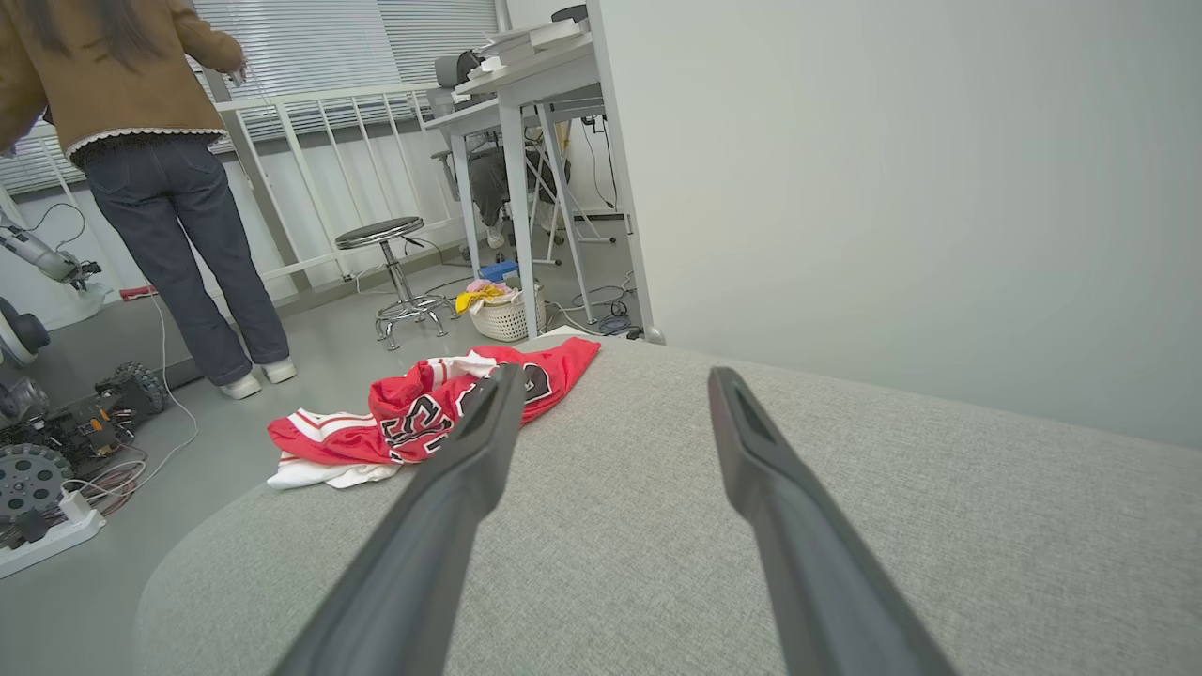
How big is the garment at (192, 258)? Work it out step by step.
Physical size ≈ 82.0 cm
Opposite edges: (138, 135), (244, 375)
Size in pixels = √((244 − 138)² + (375 − 135)²) = 262 px
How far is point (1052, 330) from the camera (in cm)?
45.3
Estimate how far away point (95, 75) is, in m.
1.158
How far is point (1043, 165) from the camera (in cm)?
40.6
